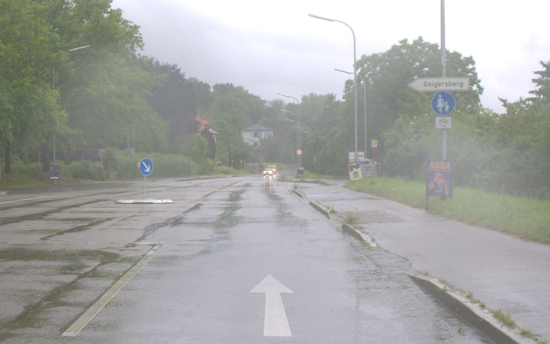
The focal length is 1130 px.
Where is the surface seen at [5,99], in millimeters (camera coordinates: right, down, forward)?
(-12999, -3466, 54163)

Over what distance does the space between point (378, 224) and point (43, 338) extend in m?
15.1

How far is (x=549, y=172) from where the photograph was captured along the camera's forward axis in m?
53.0

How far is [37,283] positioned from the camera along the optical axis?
13420 millimetres

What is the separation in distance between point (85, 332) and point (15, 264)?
6.30 m

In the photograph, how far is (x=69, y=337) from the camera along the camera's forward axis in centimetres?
960

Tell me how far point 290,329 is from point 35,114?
158ft

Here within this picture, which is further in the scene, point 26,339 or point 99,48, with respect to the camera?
point 99,48

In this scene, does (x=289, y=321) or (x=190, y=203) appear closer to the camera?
(x=289, y=321)

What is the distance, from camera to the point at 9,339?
30.7 ft

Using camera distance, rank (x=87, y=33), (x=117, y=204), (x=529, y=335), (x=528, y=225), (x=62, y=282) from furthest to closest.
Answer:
1. (x=87, y=33)
2. (x=117, y=204)
3. (x=528, y=225)
4. (x=62, y=282)
5. (x=529, y=335)

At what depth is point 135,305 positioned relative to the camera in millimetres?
11482

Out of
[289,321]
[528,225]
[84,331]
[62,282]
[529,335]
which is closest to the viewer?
[529,335]

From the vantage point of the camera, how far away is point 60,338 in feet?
31.2

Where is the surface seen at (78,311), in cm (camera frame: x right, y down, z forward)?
(-192, 136, 1098)

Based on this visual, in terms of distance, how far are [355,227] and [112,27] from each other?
2185 inches

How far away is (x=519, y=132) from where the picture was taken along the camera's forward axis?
2236 inches

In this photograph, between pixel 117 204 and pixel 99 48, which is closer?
pixel 117 204

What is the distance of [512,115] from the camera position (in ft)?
223

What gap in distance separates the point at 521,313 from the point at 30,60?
52.0 metres

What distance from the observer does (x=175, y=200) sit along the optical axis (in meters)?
38.1

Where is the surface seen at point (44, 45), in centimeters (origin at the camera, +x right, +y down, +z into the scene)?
(-1186, -644, 5770)

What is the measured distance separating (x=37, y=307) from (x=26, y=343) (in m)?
2.42
